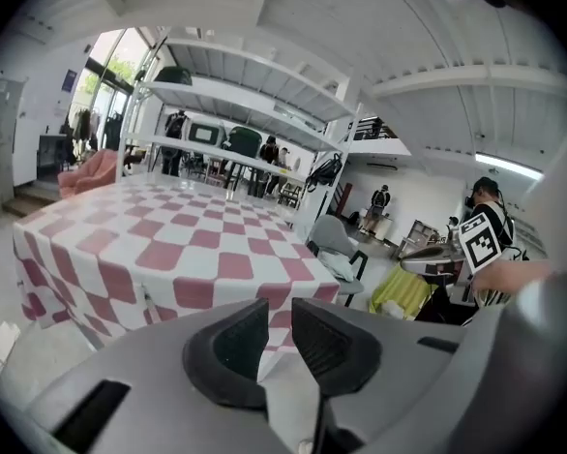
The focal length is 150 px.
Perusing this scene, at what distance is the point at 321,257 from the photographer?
110.4 centimetres

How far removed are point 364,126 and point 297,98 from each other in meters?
4.451

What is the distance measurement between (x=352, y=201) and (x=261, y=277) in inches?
231.81

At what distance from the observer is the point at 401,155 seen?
9.849ft

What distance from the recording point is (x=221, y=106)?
1060mm

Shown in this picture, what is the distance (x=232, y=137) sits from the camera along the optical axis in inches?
42.06

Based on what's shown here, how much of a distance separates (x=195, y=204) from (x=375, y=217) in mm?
5022

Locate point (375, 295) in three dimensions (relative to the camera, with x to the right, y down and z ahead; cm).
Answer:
(97.9, 72.7, 131.7)

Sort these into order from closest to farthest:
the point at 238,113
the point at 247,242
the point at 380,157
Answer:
the point at 247,242 → the point at 238,113 → the point at 380,157

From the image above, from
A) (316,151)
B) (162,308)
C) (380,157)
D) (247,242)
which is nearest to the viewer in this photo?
(162,308)

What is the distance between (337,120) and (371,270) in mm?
2466

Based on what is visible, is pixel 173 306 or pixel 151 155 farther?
pixel 151 155

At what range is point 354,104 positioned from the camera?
154.2cm

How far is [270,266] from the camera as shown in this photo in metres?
0.301

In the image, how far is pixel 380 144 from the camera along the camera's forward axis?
342.3cm

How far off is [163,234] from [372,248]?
12.432 ft

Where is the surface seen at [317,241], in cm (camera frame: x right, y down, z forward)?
(27.5, 11.7, 114.9)

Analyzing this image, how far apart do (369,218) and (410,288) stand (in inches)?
150.21

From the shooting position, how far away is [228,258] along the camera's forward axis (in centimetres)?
27.7

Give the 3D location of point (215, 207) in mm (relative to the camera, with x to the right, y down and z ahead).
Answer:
(-272, -77, 546)

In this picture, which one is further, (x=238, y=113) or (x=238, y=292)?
(x=238, y=113)

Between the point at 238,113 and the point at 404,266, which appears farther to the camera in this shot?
the point at 238,113

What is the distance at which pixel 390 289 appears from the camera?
1149 millimetres
